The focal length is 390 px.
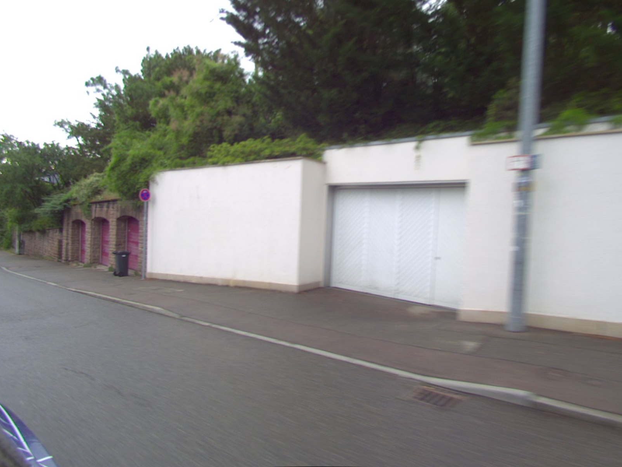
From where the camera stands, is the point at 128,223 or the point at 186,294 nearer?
the point at 186,294

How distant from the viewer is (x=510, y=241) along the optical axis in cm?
591

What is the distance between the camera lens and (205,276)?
11401 millimetres

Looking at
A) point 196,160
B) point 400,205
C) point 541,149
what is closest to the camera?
point 541,149

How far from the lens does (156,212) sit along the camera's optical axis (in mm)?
13332

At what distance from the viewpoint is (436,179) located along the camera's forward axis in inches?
298

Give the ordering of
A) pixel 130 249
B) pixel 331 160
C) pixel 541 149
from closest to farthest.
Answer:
1. pixel 541 149
2. pixel 331 160
3. pixel 130 249

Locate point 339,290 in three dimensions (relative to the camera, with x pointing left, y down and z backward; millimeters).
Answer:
(-715, 1353, -9526)

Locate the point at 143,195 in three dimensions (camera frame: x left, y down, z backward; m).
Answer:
(5.67, -1.25, -13.30)

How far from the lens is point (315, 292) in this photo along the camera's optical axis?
9.36m

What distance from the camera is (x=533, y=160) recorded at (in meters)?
5.37

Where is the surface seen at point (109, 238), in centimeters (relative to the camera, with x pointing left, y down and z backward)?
(854, 22, -1673)

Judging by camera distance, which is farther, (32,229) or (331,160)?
(32,229)

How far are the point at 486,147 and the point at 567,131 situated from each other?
1215mm

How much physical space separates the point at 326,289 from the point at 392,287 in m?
1.78

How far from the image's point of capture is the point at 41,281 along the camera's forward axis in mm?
14875

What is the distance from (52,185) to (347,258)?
28.3 m

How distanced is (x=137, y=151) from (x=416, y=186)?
35.1 ft

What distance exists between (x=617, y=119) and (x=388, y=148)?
3909mm

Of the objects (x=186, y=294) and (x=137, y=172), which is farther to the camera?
(x=137, y=172)

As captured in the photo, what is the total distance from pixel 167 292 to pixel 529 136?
917 cm

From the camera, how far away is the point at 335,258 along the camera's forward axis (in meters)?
9.62

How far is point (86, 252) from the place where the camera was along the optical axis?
18.9m
